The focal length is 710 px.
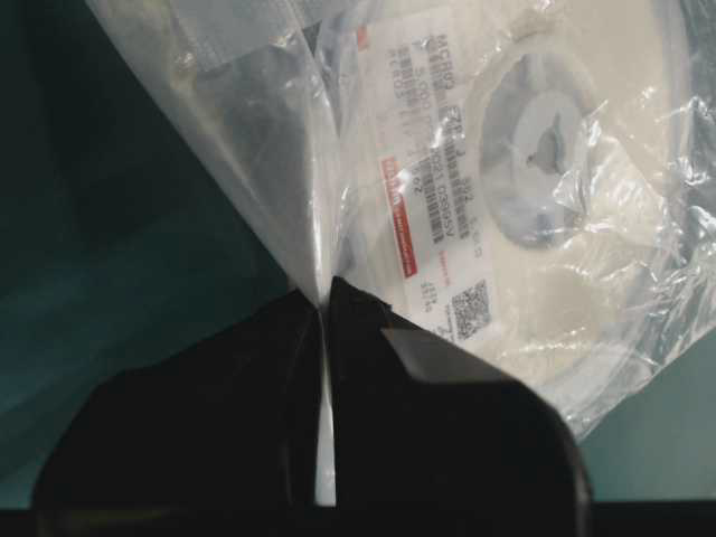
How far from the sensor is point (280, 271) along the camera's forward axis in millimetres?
176

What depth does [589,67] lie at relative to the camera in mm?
218

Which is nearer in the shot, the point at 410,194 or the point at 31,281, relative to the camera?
the point at 31,281

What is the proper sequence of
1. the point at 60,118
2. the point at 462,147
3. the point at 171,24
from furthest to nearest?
the point at 462,147 > the point at 171,24 > the point at 60,118

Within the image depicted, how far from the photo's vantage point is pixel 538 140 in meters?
0.21

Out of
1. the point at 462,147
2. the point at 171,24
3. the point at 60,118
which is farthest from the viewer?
the point at 462,147

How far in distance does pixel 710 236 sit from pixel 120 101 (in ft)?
0.76

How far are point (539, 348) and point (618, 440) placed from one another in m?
0.08

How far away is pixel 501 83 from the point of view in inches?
7.67

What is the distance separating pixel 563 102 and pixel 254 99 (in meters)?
0.10

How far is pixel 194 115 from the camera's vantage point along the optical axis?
0.529ft

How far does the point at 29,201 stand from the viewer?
12.8 centimetres

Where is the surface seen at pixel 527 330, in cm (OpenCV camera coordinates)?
(5.6, 2.0, 22.0)

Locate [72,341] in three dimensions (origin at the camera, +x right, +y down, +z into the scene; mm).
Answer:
(-52, 15, 136)

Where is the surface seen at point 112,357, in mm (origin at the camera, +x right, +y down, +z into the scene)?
(-46, 19, 141)

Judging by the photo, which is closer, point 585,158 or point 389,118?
point 389,118

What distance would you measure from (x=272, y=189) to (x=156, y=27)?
4.4 centimetres

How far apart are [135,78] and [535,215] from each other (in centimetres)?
11.8

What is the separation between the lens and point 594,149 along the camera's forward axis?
0.23m

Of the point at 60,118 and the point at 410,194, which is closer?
the point at 60,118

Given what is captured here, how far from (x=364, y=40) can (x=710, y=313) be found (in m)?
0.19

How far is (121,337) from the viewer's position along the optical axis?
0.14 m

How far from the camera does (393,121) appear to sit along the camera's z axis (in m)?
0.18
